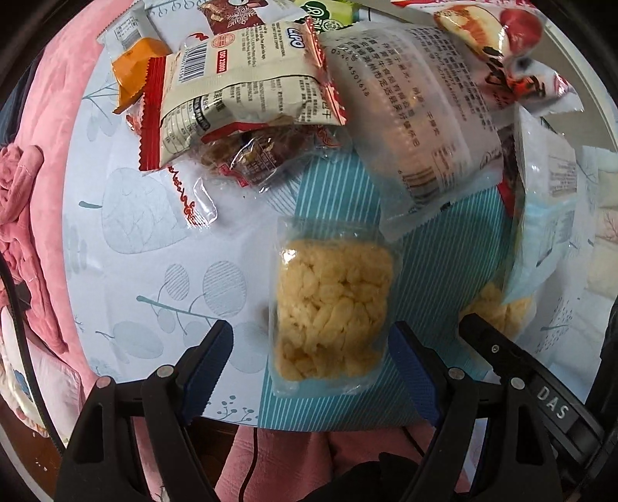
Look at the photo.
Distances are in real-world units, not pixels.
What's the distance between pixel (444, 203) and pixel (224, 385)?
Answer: 19.5 centimeters.
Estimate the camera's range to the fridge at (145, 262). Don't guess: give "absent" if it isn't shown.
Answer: absent
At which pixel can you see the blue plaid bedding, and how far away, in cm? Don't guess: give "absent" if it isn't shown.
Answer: absent
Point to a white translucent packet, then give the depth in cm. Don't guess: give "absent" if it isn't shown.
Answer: (417, 115), 7.9 centimeters
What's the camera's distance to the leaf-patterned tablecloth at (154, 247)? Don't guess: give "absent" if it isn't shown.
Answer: 12.9 centimeters.
